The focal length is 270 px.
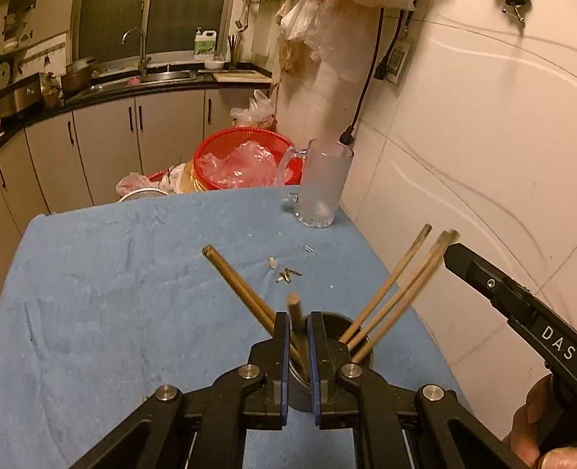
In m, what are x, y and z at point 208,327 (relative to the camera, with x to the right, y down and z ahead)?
(-0.103, 0.118, 0.313)

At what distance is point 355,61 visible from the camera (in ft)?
1.72

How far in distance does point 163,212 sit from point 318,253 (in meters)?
0.30

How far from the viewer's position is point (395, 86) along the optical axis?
489 millimetres

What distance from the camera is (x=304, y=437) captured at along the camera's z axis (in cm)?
22.7

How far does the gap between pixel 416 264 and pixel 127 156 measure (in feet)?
4.80

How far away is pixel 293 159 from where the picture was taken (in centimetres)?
83.3

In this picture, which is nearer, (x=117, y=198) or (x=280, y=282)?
(x=280, y=282)

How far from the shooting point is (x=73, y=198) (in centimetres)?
123.3

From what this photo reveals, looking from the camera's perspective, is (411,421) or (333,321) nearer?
(411,421)

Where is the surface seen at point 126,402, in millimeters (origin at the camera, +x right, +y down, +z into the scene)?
(-187, 187, 214)

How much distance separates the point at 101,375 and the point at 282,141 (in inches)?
32.82

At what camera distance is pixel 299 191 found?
48.4cm

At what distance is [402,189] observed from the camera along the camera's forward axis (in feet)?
1.74

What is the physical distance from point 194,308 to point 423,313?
1.483ft

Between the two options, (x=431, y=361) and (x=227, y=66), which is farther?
(x=227, y=66)

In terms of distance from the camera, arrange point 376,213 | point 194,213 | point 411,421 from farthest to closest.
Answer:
point 376,213 > point 194,213 > point 411,421

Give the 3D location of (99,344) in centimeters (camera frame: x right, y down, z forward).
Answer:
(-24.7, 13.7, 25.6)

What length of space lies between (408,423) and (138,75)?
1948 millimetres

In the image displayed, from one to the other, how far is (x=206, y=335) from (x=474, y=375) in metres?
0.47

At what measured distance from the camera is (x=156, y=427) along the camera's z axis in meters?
0.05

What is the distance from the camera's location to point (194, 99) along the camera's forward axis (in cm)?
117.4

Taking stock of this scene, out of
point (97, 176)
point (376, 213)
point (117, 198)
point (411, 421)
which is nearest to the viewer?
point (411, 421)
